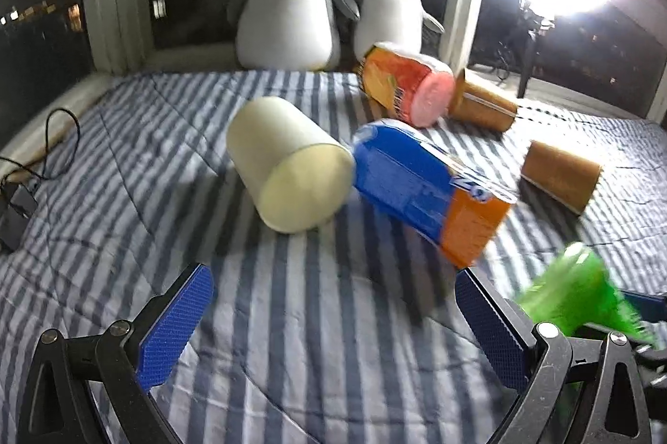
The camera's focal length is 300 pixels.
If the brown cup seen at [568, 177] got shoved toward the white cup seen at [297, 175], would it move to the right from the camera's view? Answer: no
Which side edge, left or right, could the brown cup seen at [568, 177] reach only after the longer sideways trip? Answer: left
